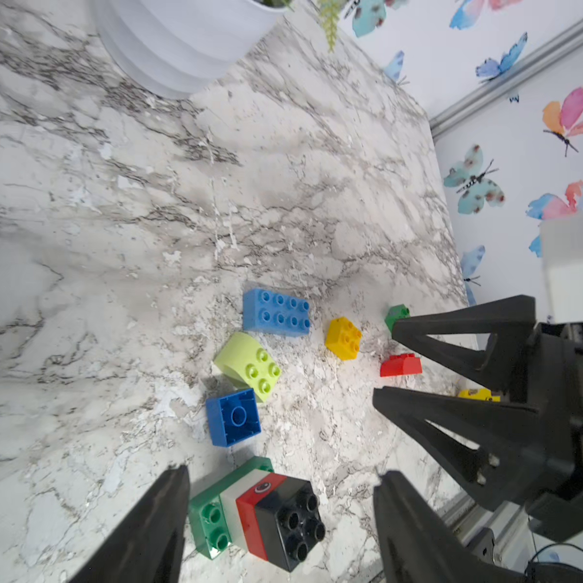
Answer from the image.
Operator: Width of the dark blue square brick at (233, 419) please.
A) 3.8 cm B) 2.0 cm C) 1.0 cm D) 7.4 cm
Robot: A)
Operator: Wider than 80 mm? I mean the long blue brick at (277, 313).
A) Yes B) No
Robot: B)
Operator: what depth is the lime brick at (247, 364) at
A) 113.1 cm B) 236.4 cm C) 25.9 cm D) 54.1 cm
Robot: C)
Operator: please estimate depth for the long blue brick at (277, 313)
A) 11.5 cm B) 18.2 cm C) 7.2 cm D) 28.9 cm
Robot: D)
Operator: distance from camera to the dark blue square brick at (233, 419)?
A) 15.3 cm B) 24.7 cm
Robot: B)
